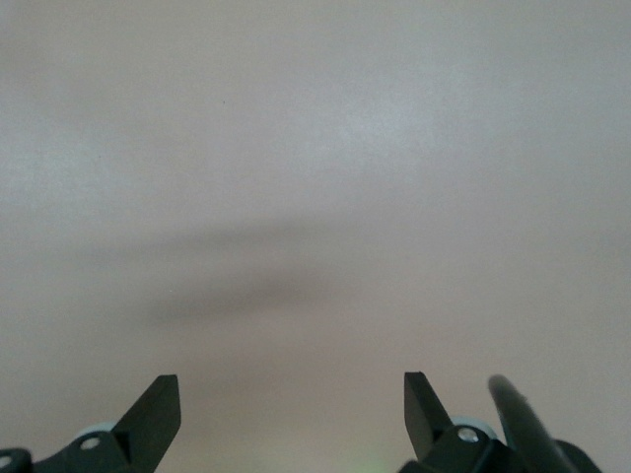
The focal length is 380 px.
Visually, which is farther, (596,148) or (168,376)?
(596,148)

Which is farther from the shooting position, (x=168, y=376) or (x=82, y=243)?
(x=82, y=243)

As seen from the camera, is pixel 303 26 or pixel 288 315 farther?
pixel 288 315

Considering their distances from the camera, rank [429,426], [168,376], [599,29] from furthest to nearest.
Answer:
[599,29], [168,376], [429,426]

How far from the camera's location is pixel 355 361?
24.71 inches

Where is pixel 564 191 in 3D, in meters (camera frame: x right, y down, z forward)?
(0.378, -0.071, 0.580)

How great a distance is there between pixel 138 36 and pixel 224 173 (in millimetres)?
227

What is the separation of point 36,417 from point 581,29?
1.051 m

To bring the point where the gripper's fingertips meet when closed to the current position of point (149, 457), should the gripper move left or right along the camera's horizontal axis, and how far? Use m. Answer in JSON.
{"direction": "left", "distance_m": 0.045}

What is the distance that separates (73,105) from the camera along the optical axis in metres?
0.559

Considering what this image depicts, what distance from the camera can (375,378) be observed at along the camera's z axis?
63.3cm

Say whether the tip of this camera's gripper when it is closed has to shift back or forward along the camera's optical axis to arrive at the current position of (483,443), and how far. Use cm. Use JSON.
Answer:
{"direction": "back", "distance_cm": 6.3}

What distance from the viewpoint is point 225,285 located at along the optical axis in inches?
23.84

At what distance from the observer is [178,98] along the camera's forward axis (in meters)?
0.557

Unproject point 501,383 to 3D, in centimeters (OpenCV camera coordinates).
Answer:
(29.8, 23.7, 61.6)

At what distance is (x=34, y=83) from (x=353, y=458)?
2.568ft

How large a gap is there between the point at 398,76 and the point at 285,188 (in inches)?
9.17

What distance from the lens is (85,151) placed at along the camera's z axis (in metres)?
0.570

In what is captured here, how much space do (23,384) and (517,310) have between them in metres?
0.827

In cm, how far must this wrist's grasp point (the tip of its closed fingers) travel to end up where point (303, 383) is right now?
50.5

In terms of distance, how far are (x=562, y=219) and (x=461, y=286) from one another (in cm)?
18.5

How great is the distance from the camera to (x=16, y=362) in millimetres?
627

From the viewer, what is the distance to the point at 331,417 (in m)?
0.645

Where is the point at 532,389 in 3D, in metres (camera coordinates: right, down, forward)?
(0.362, 0.256, 0.636)

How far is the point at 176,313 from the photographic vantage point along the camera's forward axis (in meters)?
0.614

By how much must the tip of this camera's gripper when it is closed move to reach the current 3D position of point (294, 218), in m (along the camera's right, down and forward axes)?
(-0.025, -0.090, 0.424)

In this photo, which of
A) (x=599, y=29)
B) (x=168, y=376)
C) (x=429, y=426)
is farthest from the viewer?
(x=599, y=29)
